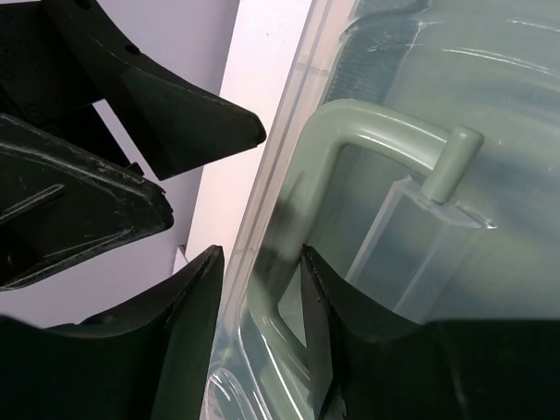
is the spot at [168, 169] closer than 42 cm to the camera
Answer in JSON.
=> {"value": true}
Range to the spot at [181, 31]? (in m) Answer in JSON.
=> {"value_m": 0.645}
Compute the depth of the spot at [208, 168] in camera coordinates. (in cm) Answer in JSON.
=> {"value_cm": 75.1}
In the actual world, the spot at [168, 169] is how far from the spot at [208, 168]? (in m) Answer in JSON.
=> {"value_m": 0.579}
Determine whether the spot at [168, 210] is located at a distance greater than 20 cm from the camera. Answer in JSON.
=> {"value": false}
